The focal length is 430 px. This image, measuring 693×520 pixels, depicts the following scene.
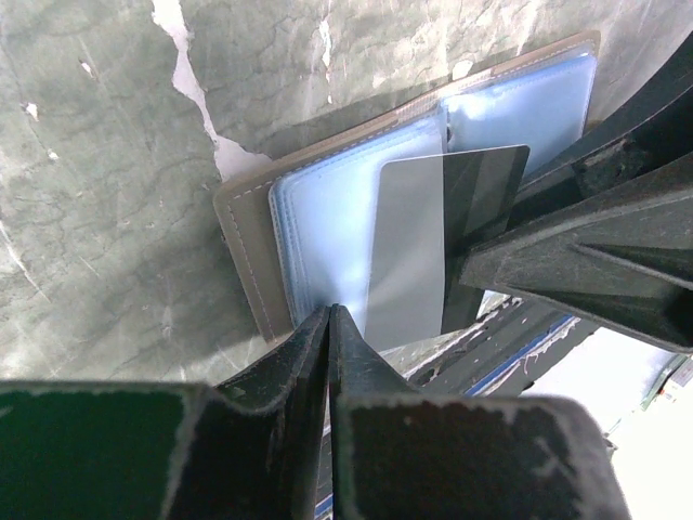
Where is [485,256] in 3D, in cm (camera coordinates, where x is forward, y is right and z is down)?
(13.9, 4.6, -0.2)

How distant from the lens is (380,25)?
0.115m

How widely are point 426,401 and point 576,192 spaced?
14.2 centimetres

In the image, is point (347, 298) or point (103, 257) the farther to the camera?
point (347, 298)

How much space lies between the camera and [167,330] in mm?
125

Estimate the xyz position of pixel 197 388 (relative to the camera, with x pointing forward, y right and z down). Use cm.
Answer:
(3.4, -1.2, 1.0)

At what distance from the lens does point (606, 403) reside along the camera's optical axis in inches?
21.92

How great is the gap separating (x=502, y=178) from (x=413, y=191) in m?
0.034

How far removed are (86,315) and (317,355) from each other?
6.2 cm

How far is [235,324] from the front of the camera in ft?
0.453

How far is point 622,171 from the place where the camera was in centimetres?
14.3

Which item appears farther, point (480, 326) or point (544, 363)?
point (544, 363)

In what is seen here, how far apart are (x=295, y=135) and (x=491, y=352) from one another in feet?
0.642

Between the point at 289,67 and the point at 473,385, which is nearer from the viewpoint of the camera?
the point at 289,67

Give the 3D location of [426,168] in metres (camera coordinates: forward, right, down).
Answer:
(0.128, 0.024, -0.029)

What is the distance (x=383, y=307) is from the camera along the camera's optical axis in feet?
0.516

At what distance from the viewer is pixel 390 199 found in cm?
13.0

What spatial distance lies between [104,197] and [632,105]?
0.544 ft

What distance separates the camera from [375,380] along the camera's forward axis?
0.080m

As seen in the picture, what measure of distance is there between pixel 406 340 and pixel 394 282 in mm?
36

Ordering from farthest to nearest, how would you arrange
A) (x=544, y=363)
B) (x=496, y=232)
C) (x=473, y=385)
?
(x=544, y=363)
(x=473, y=385)
(x=496, y=232)

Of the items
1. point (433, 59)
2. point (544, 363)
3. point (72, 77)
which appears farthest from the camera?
point (544, 363)

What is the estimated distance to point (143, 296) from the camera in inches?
4.53
